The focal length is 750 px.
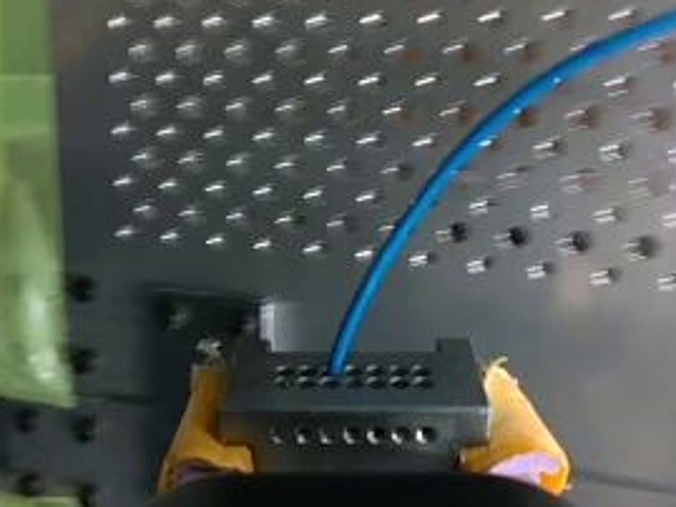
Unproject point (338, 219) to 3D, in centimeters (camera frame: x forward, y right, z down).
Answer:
(27.2, 0.0, -1.2)

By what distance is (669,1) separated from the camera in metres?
0.231

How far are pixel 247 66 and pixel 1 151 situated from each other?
0.114 meters

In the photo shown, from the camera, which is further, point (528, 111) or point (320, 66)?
point (320, 66)

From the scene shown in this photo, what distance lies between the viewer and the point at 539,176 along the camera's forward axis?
0.248 m

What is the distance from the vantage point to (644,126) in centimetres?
23.7

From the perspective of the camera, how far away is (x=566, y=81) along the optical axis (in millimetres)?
243

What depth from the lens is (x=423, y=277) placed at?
0.867ft

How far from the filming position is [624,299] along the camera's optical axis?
0.800ft

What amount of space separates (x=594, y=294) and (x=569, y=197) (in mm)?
33

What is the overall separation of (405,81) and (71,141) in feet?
0.448

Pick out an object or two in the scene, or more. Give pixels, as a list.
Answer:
- connector (355, 400)

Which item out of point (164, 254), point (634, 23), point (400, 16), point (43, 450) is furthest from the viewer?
point (43, 450)

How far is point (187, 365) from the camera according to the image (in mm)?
295

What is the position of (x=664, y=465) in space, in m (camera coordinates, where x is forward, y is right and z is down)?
(0.245, 0.107, 0.070)

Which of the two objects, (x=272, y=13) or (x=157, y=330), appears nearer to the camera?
(x=272, y=13)

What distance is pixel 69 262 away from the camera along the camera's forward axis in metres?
0.310

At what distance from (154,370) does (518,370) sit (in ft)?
0.466
